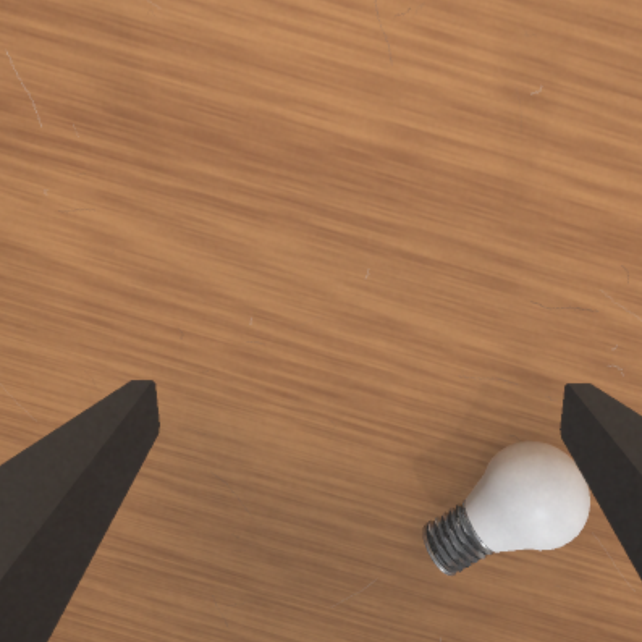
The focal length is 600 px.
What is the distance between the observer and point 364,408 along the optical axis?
192 millimetres

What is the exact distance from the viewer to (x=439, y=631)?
0.754ft

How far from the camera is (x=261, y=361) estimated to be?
189mm

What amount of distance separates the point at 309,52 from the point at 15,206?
98mm

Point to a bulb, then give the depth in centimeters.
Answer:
(513, 508), 16.9 centimeters

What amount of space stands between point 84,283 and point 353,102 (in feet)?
0.322

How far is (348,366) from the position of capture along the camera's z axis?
18.6cm

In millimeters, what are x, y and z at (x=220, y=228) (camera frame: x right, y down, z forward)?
(-29, -27, 171)

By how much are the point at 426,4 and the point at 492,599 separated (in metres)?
0.197

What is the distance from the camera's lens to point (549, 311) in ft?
0.560

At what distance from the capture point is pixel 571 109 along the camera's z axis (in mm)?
146

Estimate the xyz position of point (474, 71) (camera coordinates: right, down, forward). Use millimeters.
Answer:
(39, -63, 145)

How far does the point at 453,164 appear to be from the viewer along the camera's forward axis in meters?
0.156

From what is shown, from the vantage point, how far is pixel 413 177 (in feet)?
0.520
